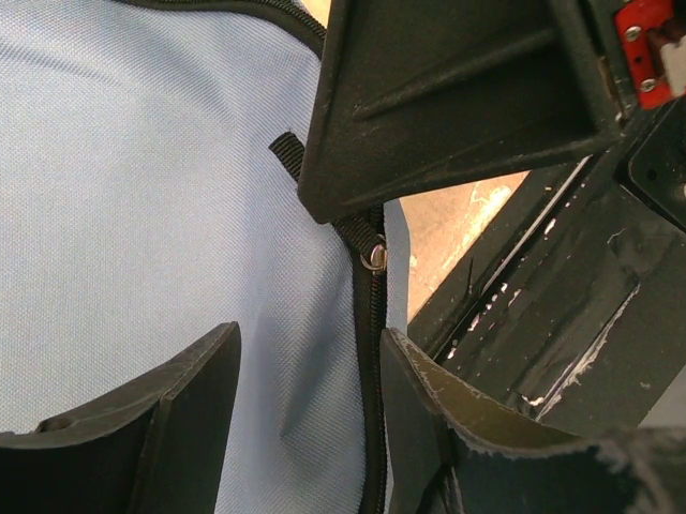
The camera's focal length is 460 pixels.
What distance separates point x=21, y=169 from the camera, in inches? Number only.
6.6

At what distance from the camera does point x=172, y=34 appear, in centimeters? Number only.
17.9

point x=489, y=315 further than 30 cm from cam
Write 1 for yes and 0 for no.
0

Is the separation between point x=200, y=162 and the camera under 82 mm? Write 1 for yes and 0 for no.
0

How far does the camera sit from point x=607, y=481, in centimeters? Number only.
3.5

